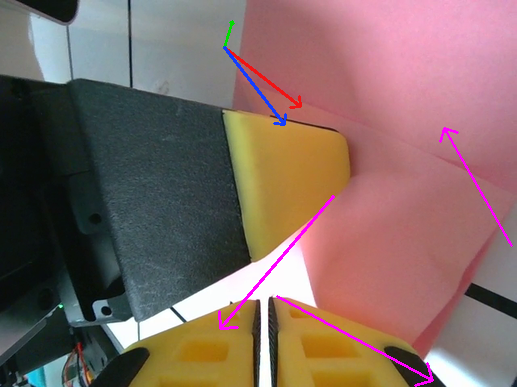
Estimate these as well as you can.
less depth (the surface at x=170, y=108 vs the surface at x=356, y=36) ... The surface at x=170, y=108.
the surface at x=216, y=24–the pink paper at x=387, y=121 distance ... 8cm.
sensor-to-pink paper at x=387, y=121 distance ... 9cm.
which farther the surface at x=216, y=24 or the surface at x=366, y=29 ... The surface at x=216, y=24.
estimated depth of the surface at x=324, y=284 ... 11cm.
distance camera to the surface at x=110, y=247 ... 9cm.
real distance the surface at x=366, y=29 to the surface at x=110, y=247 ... 9cm.
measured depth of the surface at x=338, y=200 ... 10cm.
